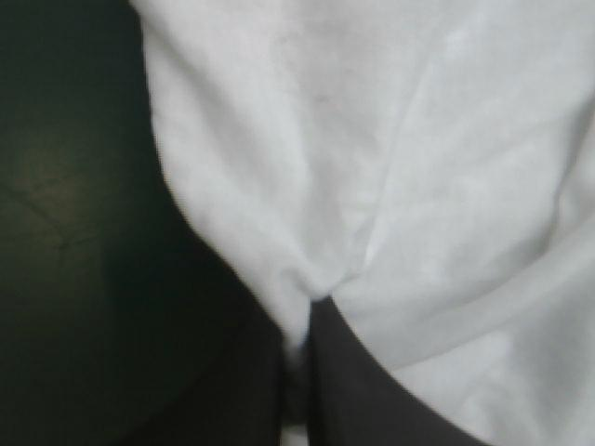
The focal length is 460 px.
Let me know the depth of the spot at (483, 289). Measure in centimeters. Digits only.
14.3
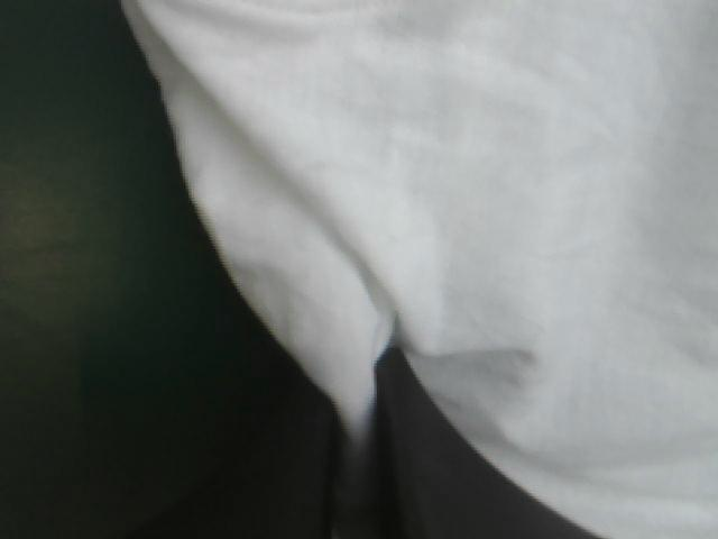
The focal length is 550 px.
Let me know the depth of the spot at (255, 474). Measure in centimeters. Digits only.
7.2
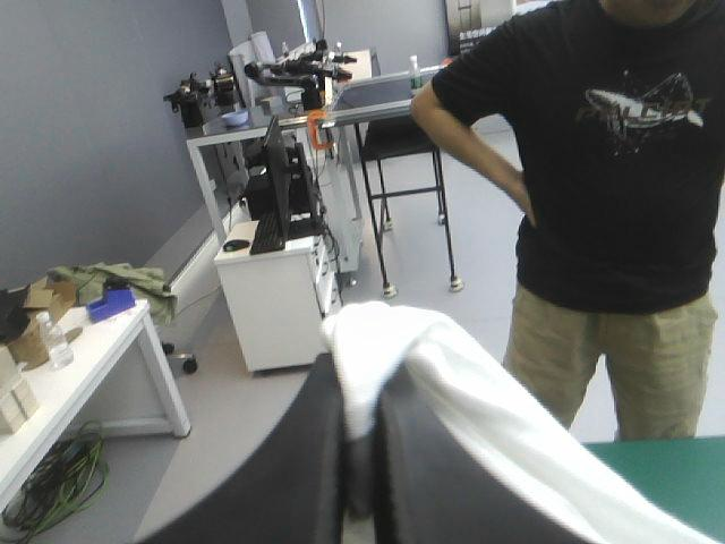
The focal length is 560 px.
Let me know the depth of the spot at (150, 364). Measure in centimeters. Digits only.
198.5
